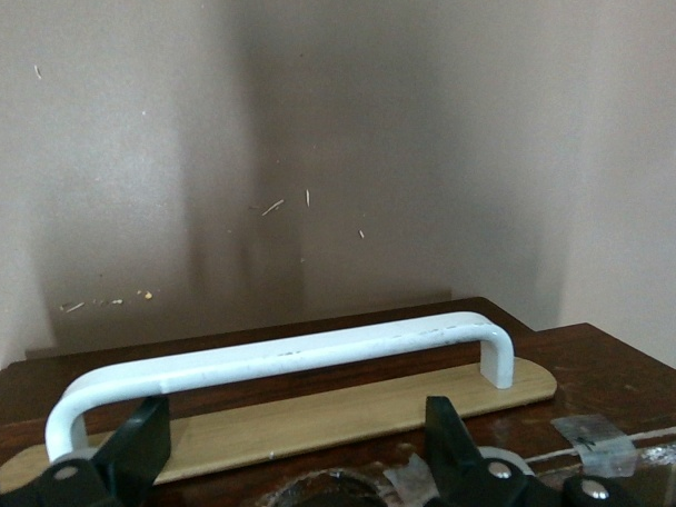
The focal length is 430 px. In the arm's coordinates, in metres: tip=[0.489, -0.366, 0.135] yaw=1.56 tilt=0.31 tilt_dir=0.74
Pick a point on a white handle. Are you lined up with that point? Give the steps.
White handle: at (170, 374)
Spot straight below the gripper: (296, 407)
Gap right in the picture: about -0.042 m
Gap up in the picture: about 0.027 m
Picture right, in the arm's axes = (cos(yaw), sin(yaw)) = (cos(1.56), sin(1.56)) = (0.011, 1.000)
Picture up, in the arm's axes = (-sin(yaw), cos(yaw)) = (-1.000, 0.011)
Move = gap right * picture right + gap up * picture up = -0.042 * (0.011, 1.000) + 0.027 * (-1.000, 0.011) = (-0.027, -0.042) m
Goal = tip + move = (0.489, -0.366) + (-0.027, -0.042) = (0.462, -0.408) m
Length of the move = sqrt((-0.027)^2 + (-0.042)^2) = 0.050 m
Lined up (within 0.02 m)? 0.050 >= 0.02, so no
